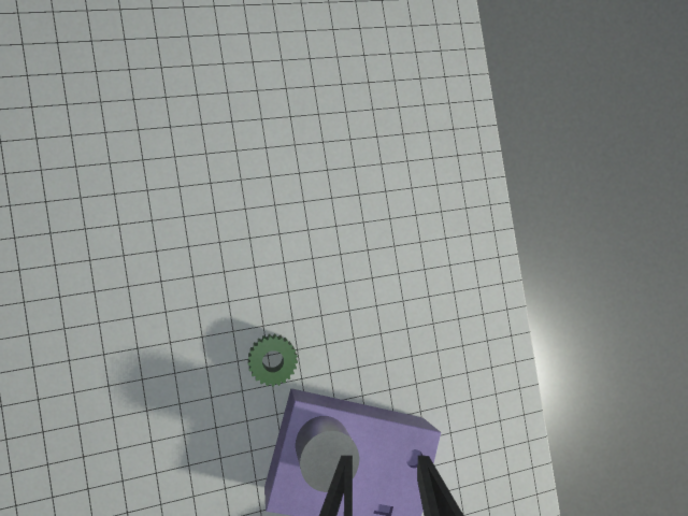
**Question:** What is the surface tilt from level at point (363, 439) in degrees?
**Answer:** 0°

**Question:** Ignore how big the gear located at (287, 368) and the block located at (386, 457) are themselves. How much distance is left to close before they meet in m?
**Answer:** 0.01 m

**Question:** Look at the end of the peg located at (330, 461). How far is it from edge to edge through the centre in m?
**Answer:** 0.03 m

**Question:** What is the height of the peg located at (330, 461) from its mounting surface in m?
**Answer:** 0.03 m

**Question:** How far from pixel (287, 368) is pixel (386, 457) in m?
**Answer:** 0.09 m

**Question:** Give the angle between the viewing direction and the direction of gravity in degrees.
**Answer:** 12°

